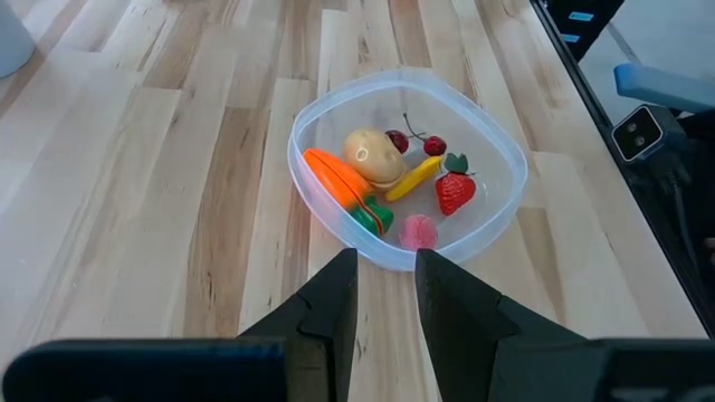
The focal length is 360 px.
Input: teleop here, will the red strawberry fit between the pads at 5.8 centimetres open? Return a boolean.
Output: True
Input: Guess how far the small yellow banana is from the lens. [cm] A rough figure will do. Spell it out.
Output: Thirty-one centimetres
